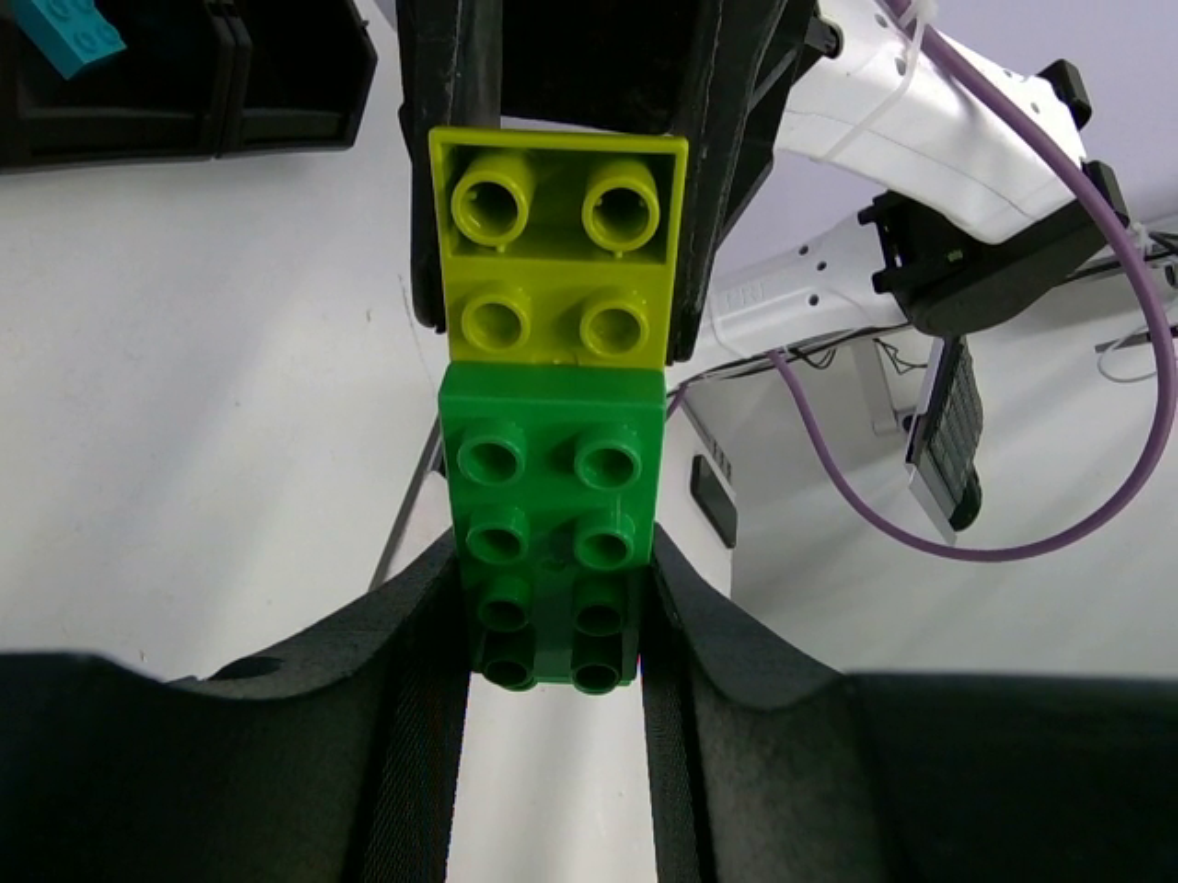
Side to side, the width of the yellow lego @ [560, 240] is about 3 centimetres.
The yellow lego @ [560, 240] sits 10 centimetres from the camera.
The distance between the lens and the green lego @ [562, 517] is 11 centimetres.
